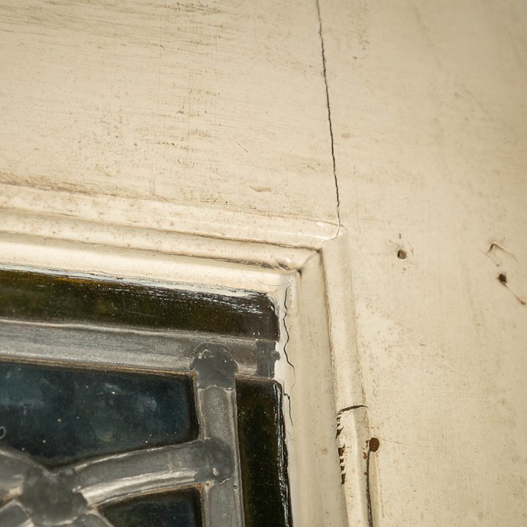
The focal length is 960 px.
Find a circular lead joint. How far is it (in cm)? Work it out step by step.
Position in the image: (52, 498)
Endpoints: (24, 480), (80, 516)
Span in pixels = sqrt((80 - 24)^2 + (516 - 480)^2) = 67 px
Physical span: about 1.8 cm
Distance from the camera = focal length * physical span / span in pixels = 960 * 1.8 / 67 = 25.8 cm
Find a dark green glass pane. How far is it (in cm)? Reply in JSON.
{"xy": [66, 296], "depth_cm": 28.5}
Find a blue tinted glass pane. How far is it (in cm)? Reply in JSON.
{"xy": [50, 405], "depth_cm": 27.5}
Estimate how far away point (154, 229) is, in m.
0.288
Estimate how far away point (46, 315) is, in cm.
28.1
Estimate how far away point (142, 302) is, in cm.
29.2
